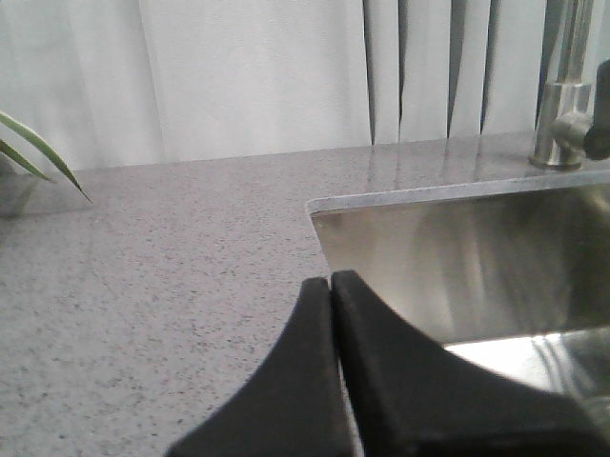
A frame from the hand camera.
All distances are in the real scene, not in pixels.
Straight-line distance, the spot at column 383, row 236 to the spot at column 210, row 93: 27.4 cm.
In the real scene, the spot at column 71, row 420 and the spot at column 54, row 236 are separated by 23.2 cm, point to point.
The depth at the spot at column 383, row 236 is 48.5 cm.
The spot at column 71, row 420 sits 22.7 cm from the camera.
Of the spot at column 452, row 33 and the spot at column 400, row 433, the one nearer the lens is the spot at column 400, row 433.
The spot at column 210, row 93 sits 57.8 cm from the camera.
Of the two, the spot at column 54, row 236 and the spot at column 427, row 315, the farther is the spot at column 427, row 315.
